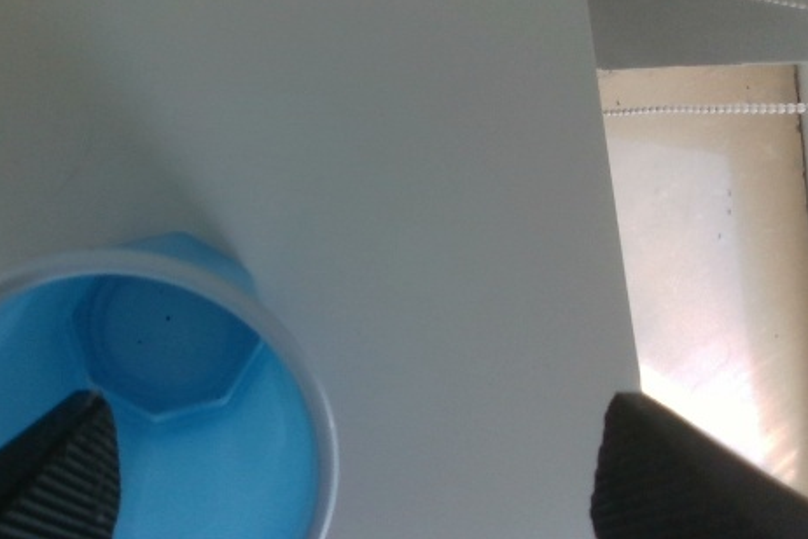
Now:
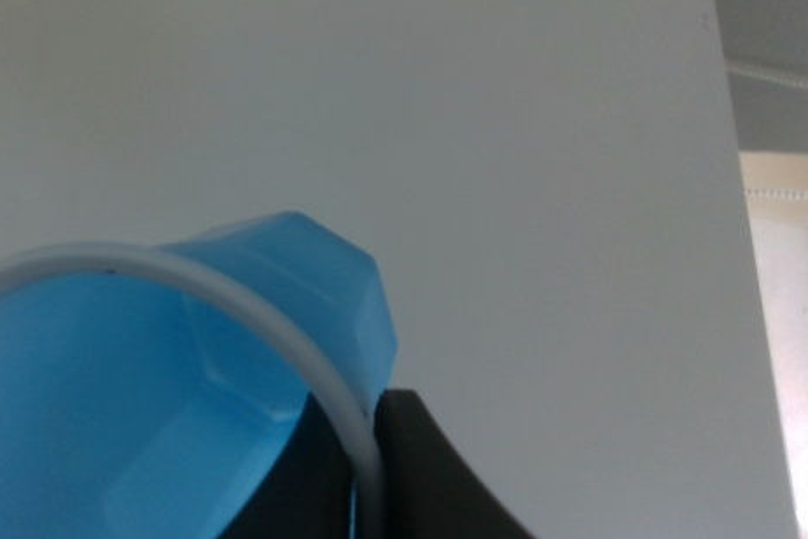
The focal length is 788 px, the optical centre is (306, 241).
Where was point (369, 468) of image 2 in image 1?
on the gripper
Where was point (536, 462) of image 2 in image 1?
[351, 385]
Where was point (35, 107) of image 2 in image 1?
out of view
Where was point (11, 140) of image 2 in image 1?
out of view
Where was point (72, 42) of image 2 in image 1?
out of view
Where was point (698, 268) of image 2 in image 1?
[532, 156]
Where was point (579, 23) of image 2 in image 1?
out of view
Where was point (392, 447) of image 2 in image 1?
on the gripper
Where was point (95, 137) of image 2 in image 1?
out of view
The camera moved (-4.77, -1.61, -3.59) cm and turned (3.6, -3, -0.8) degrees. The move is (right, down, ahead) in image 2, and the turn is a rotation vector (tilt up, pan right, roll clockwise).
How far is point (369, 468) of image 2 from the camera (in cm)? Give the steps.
Same point in image 1: it moves with the camera, so can't triangulate
Depth by eye ~ 10.4 cm
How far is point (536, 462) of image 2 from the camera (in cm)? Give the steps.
Same point in image 1: (351, 385)
Lens distortion: small
Corrected for the turn = (351, 385) rotated by (-3.6, 3, 0.8) degrees = (391, 439)
Parallax in x = 391 - 536 = -145 px
Pixels from centre = 391 - 306 = 85 px
Depth = (focal length * move right - pixels from centre * move ahead) / parallax = (788 * (-4.77) - 85 * (-3.59)) / (-145) = (-3758.76 - (-305.15)) / (-145) = -3453.61 / (-145) = 23.8 cm
